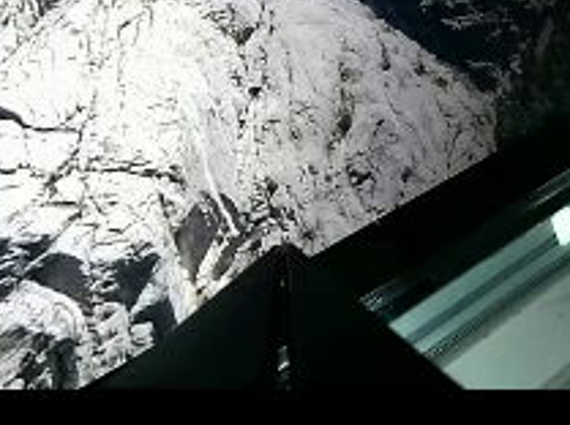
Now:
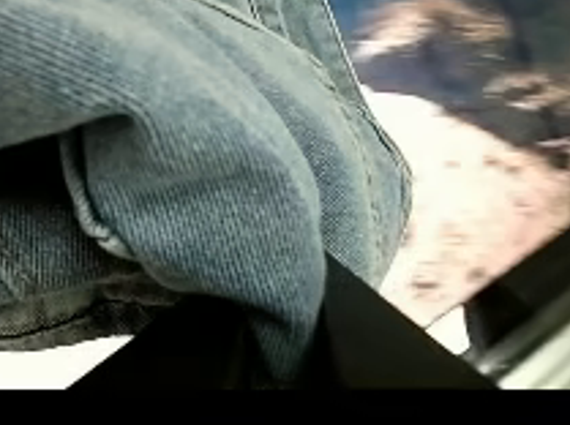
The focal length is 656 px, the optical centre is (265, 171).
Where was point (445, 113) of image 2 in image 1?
[380, 16]
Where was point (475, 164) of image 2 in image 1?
[406, 71]
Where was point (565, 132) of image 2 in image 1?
[492, 54]
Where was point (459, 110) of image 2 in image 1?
[390, 17]
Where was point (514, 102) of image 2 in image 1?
[445, 17]
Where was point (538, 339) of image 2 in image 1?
[458, 253]
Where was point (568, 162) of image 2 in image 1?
[493, 83]
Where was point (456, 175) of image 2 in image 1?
[388, 79]
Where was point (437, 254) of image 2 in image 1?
[365, 153]
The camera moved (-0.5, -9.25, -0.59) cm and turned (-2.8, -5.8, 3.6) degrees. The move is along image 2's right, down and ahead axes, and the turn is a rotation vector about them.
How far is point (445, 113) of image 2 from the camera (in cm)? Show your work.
In image 1: (380, 16)
Lens distortion: small
Corrected for the turn = (380, 16) rotated by (2.8, 5.8, -3.6) degrees = (440, -32)
Parallax in y = -32 - 113 = -145 px
Pixels from centre = -32 - 171 = -203 px
Depth = (focal length × move down - pixels from centre × move ahead) / parallax = (656 × (-9.25) - (-203) × (-0.59)) / (-145) = (-6068 - 119.77) / (-145) = -6187.77 / (-145) = 42.7 cm
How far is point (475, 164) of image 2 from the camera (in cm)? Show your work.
In image 1: (406, 71)
Lens distortion: small
Corrected for the turn = (406, 71) rotated by (2.8, 5.8, -3.6) degrees = (471, 24)
Parallax in y = 24 - 164 = -140 px
Pixels from centre = 24 - 171 = -147 px
Depth = (focal length × move down - pixels from centre × move ahead) / parallax = (656 × (-9.25) - (-147) × (-0.59)) / (-140) = (-6068 - 86.73) / (-140) = -6154.73 / (-140) = 44.0 cm
